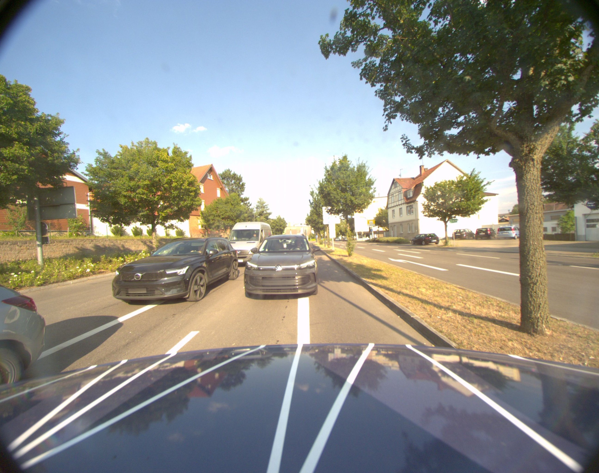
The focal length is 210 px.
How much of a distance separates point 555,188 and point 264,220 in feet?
143

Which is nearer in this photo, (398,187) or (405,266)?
(405,266)

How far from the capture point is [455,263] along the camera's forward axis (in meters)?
10.9

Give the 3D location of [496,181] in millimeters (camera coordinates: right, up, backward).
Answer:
(17977, 5254, -19329)

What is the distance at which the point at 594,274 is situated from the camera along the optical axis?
7373 millimetres

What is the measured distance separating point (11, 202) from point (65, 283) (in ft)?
11.3

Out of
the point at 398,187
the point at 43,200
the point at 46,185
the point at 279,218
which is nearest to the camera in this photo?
the point at 46,185

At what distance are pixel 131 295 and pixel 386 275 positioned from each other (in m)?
7.52

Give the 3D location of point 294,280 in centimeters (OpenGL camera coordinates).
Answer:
(-12, -91, -466)

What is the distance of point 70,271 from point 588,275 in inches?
822

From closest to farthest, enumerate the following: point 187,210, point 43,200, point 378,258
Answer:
point 43,200 < point 378,258 < point 187,210

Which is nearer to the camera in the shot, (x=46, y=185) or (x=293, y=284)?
(x=293, y=284)

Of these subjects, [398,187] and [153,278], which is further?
[398,187]

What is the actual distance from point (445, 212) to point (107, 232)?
35.5 meters

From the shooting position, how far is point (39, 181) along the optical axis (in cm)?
825

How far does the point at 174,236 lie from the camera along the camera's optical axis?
29082mm

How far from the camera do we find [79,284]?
8201 millimetres

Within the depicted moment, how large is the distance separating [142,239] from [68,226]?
539cm

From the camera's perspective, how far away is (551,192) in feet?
40.5

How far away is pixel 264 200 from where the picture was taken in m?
53.5

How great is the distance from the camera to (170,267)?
4989mm

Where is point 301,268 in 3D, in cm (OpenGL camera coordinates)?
(1, -68, -482)

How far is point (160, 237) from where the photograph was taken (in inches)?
1024
